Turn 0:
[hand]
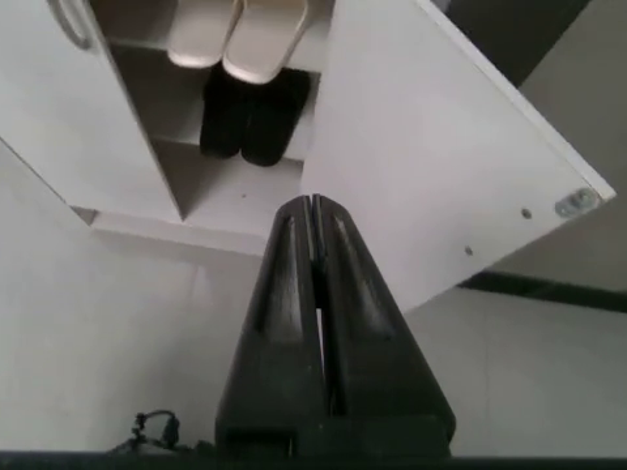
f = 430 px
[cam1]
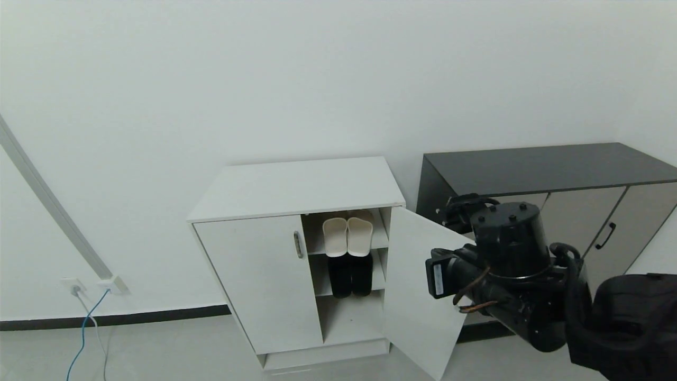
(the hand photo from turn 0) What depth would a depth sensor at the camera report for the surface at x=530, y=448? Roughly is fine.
42 inches
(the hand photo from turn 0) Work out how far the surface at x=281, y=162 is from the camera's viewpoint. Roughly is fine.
42 inches
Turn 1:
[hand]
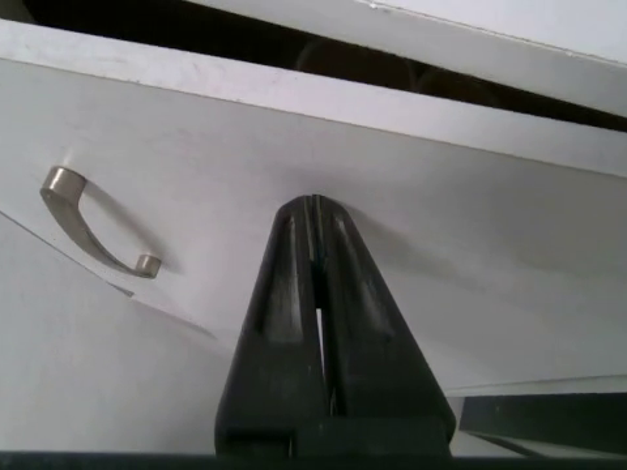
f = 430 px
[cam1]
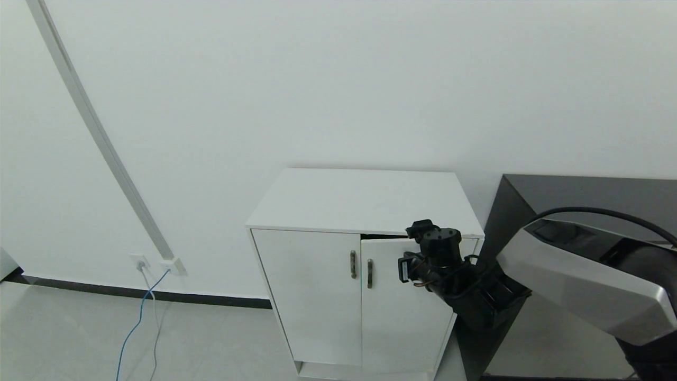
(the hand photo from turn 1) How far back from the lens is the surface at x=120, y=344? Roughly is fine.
35 inches
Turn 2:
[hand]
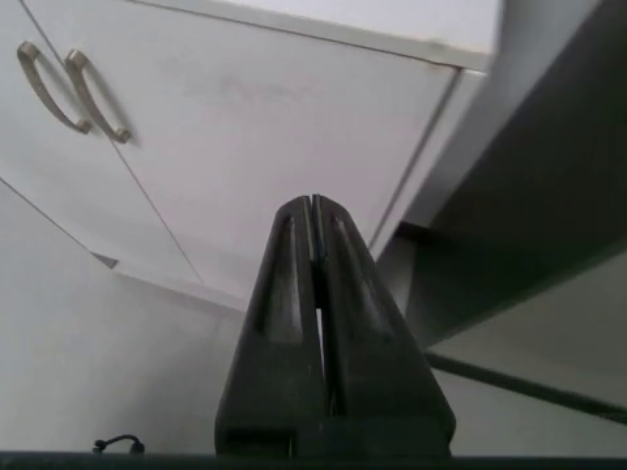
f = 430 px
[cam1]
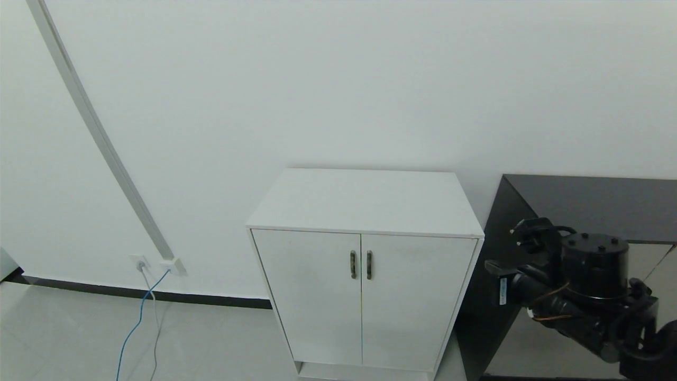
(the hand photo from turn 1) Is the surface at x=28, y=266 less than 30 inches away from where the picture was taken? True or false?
false
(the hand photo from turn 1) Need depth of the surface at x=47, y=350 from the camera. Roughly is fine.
35 inches
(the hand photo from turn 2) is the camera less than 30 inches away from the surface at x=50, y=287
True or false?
false
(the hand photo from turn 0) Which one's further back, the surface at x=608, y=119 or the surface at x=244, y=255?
the surface at x=244, y=255
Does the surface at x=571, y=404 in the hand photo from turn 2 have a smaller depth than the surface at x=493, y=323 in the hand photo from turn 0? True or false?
true
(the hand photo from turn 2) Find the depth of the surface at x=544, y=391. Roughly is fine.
39 inches
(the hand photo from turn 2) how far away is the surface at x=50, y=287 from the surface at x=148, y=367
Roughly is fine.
14 inches
